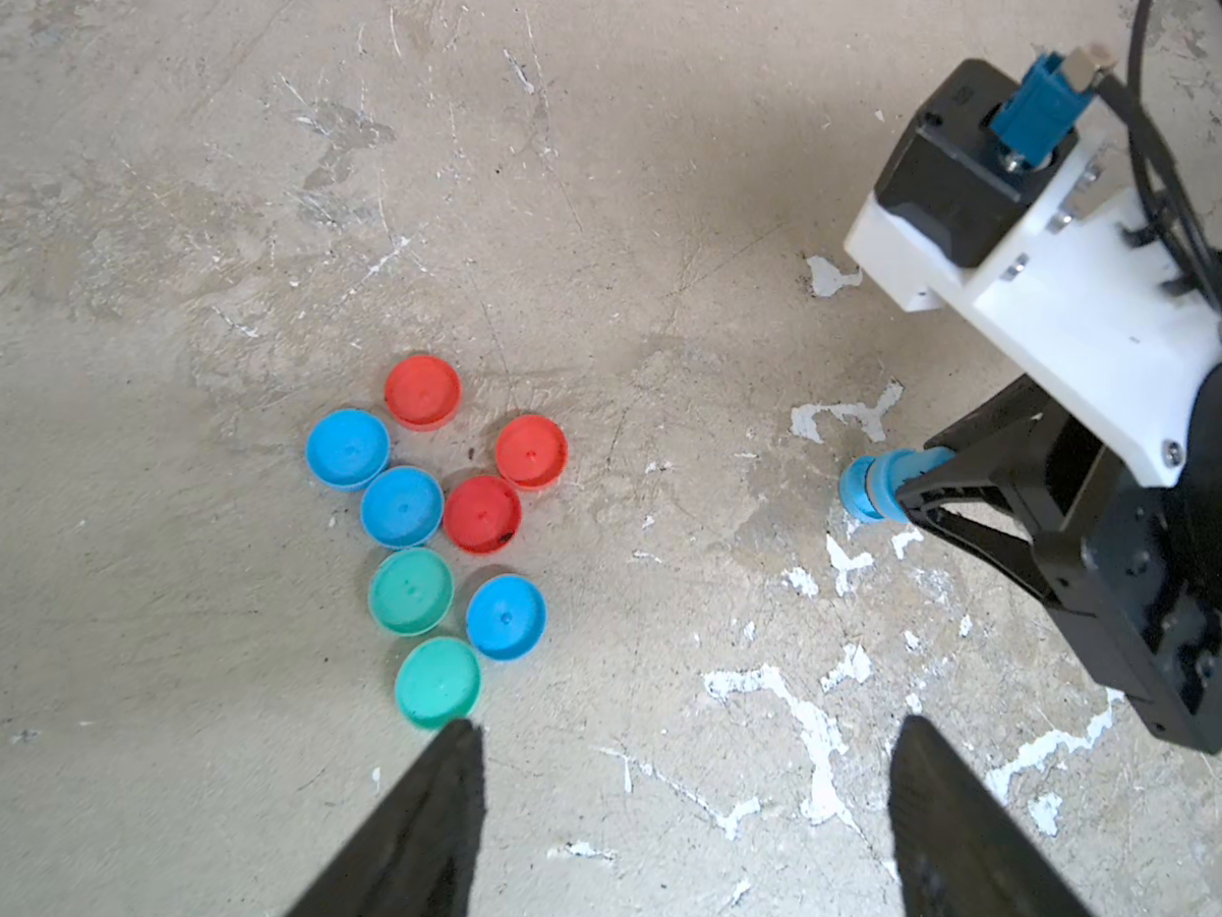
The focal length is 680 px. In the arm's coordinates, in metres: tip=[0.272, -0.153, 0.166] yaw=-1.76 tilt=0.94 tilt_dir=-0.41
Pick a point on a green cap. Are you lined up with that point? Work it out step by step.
Green cap: pixel (435, 679)
Going straight down, the gripper lands at: (564, 734)
Error right in the image ≈ -0.043 m
Error up in the image ≈ 0.015 m
Image right, in the arm's axes = (cos(yaw), sin(yaw)) = (cos(-1.76), sin(-1.76)) = (-0.188, -0.982)
Image up, in the arm's axes = (-sin(yaw), cos(yaw)) = (0.982, -0.188)
Move = error right × image right + error up × image up = -0.043 × (-0.188, -0.982) + 0.015 × (0.982, -0.188) = (0.023, 0.039) m
New position = tip + move = (0.272, -0.153) + (0.023, 0.039) = (0.295, -0.114) m
Distance to move = √(0.023² + 0.039²) = 0.045 m
Lined up (within 0.02 m)? 0.045 ≥ 0.02, so no
